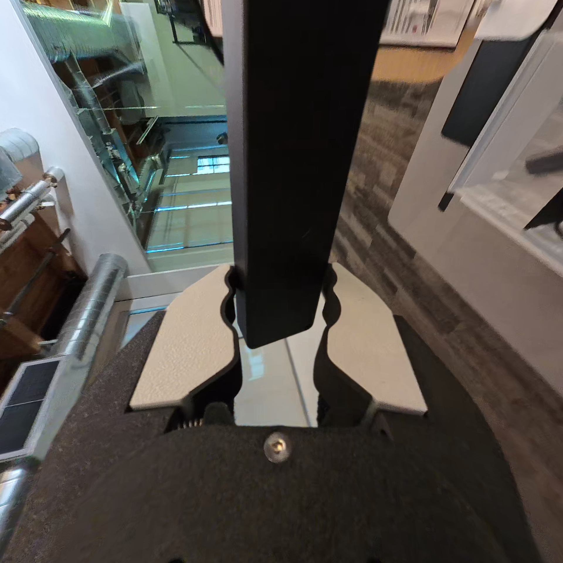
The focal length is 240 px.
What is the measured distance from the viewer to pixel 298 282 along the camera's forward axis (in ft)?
0.390

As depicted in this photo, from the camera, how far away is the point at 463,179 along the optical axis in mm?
441

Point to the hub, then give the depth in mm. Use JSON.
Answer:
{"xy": [300, 137], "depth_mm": 80}

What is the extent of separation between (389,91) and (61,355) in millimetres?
3280

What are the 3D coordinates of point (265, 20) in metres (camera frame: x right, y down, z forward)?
(-0.004, -0.067, 0.060)

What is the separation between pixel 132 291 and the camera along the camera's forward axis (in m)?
3.295

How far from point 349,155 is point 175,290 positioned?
3.714 m

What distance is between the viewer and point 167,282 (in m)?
3.333

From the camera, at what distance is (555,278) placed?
1.317 ft

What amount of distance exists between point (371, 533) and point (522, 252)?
601 millimetres

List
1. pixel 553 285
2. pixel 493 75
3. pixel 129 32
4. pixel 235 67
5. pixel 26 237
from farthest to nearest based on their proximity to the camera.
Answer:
pixel 129 32 > pixel 26 237 > pixel 493 75 > pixel 553 285 > pixel 235 67

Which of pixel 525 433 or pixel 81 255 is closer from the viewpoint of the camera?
pixel 525 433

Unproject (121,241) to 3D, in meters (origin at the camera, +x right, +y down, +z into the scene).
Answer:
(-1.946, -0.490, 2.873)

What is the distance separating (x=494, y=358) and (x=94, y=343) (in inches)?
121.26

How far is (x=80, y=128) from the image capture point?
6.933 ft

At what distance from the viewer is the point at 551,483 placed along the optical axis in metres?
1.079

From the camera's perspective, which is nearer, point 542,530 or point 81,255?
point 542,530

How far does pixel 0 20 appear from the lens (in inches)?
62.74
